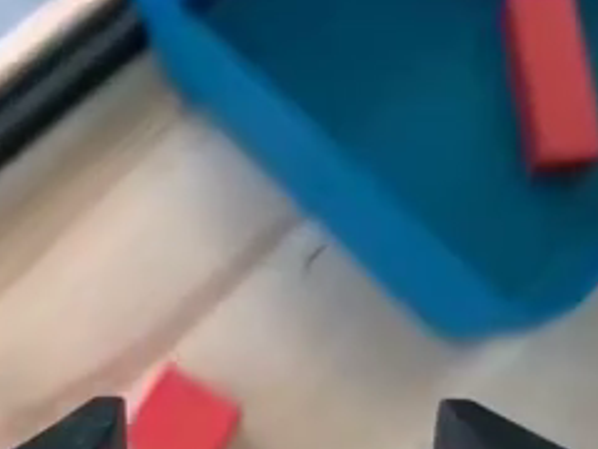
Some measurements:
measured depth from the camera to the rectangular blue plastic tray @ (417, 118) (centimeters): 32.4
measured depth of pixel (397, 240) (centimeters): 25.2
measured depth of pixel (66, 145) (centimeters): 30.5
